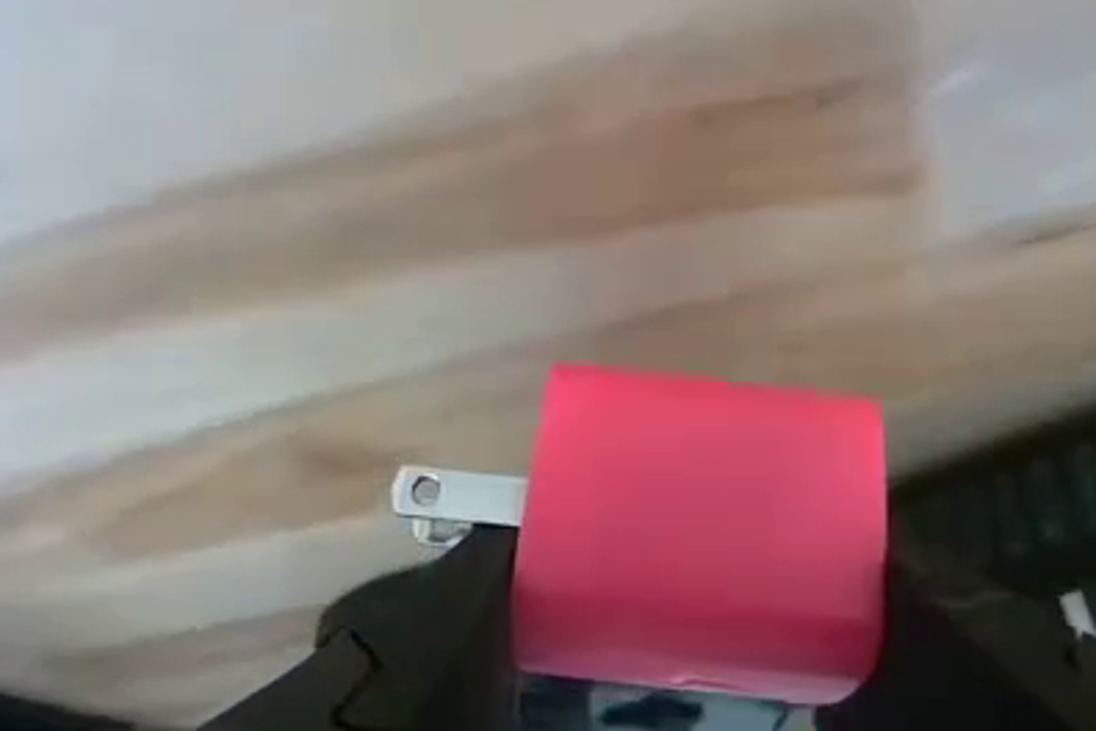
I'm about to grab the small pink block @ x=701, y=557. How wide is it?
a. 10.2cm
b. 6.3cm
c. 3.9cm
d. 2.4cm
c
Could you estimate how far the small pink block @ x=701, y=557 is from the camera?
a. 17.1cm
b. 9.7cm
b
